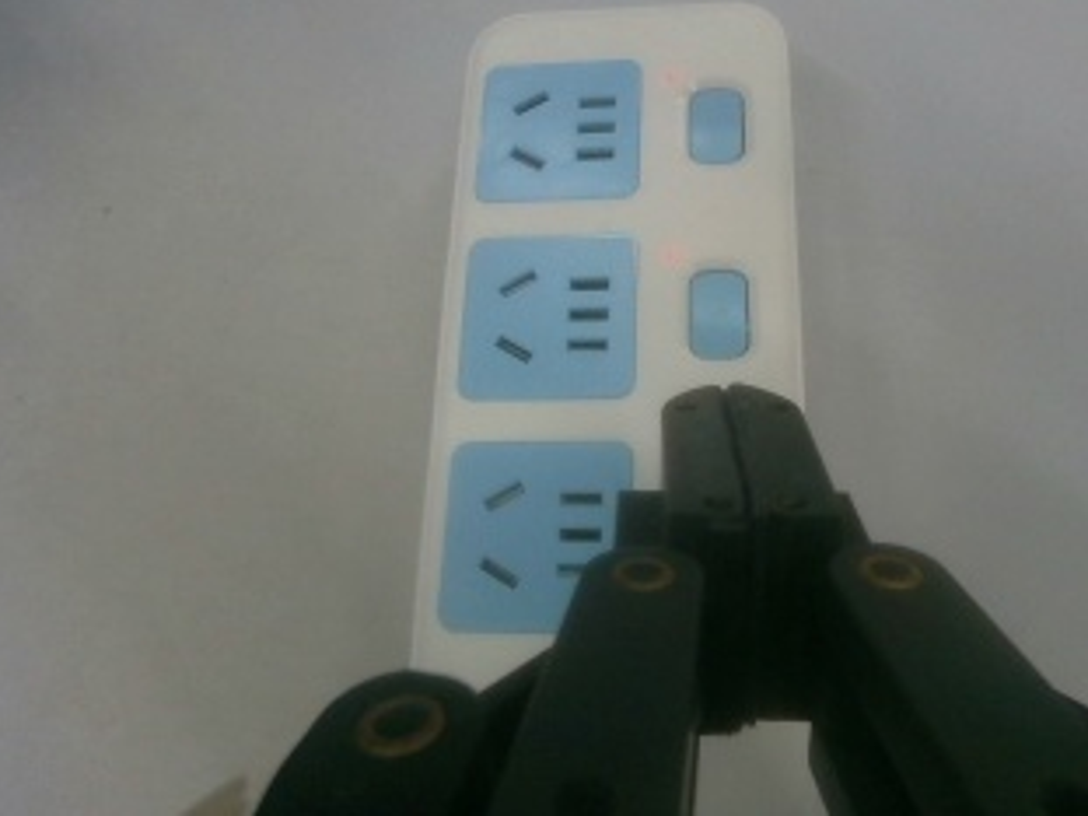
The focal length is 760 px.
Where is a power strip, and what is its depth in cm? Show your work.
Position in the image: (617, 302)
Edge pixels: (441, 329), (799, 363)
Size in the image = √((799 − 441)² + (363 − 329)²) = 360 px
Physical size ≈ 7.0 cm
Depth = focal length × physical size / size in the image = 760 × 7.0 / 360 = 14.8 cm
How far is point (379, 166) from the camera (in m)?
0.20
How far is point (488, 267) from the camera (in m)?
0.15
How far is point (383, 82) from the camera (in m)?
0.20
